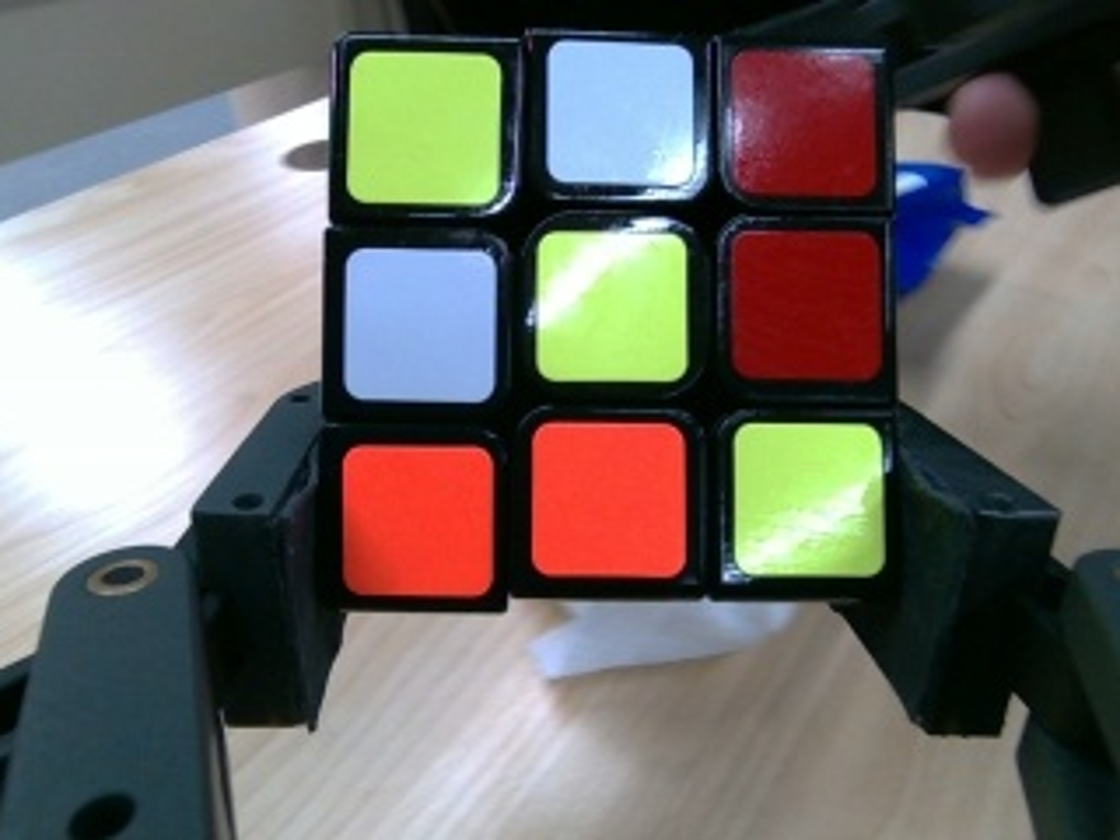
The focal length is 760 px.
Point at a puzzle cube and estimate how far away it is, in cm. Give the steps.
Position in the image: (610, 295)
Opposite edges: (327, 323), (890, 314)
Span in pixels = sqrt((890 - 327)^2 + (323 - 314)^2) = 563 px
Physical span: about 6.1 cm
Depth = focal length * physical span / span in pixels = 760 * 6.1 / 563 = 8.2 cm
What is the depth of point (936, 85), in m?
0.150
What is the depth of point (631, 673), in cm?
19.1
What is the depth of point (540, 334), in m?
0.083
